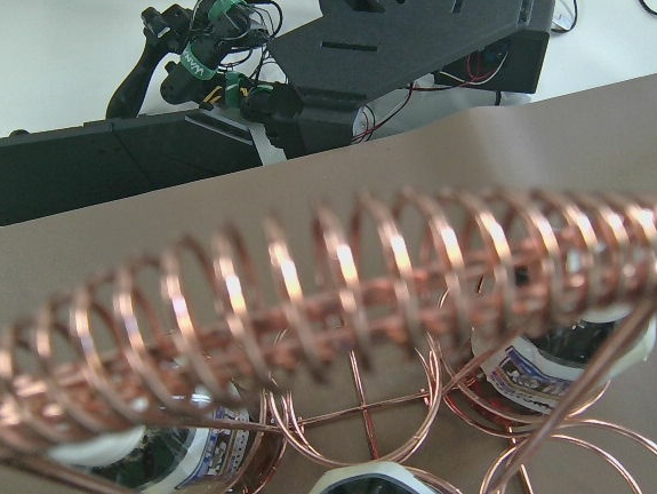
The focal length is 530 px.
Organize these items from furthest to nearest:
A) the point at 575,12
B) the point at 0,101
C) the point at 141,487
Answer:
the point at 0,101 > the point at 575,12 > the point at 141,487

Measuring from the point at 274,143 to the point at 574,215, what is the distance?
1.650 ft

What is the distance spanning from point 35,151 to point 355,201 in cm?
28.0

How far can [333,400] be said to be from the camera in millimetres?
374

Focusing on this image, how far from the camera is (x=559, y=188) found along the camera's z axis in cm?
42.4

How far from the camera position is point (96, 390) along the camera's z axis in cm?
7.5

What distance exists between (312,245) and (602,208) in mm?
351

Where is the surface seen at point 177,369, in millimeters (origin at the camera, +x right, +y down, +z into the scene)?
(-21, 17, 74)

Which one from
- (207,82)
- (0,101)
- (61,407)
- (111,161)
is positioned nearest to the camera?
(61,407)

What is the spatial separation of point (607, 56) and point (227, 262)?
2.184ft

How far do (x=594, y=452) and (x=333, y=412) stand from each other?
0.561 ft

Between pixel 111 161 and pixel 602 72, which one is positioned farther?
pixel 602 72

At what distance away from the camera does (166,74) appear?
0.641m

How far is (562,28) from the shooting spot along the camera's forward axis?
2.088ft

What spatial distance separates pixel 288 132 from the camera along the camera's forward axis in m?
0.513

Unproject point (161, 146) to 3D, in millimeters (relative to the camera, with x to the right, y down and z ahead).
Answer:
(-147, -88, 469)

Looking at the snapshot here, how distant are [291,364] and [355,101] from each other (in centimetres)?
41.3

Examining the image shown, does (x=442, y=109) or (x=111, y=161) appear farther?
(x=442, y=109)

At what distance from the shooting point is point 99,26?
0.746 metres

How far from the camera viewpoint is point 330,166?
0.458 meters

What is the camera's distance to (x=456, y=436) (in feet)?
1.163

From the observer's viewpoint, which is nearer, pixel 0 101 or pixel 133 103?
pixel 133 103

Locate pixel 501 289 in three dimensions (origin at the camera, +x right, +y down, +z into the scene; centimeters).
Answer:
(2.4, 0.6, 7.3)
